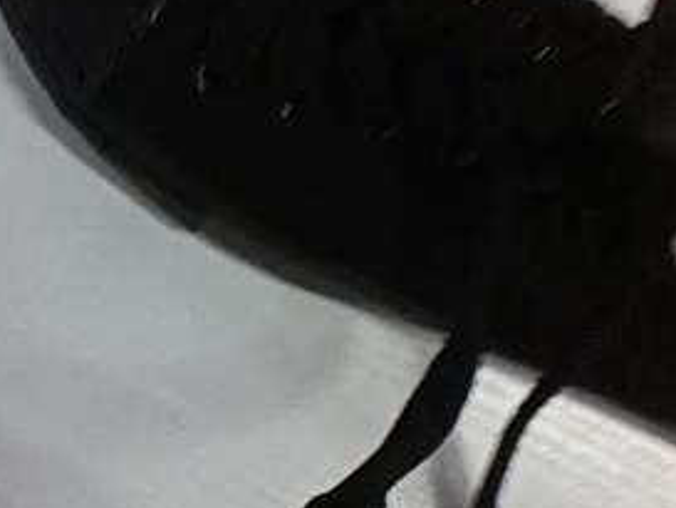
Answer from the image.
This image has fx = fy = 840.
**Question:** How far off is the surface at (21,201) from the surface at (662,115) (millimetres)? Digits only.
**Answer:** 145

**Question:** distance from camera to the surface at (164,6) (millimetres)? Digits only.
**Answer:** 157

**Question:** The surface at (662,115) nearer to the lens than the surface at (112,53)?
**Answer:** yes

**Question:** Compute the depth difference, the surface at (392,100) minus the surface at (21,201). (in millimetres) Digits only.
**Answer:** -30

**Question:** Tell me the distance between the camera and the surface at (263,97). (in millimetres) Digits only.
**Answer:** 161

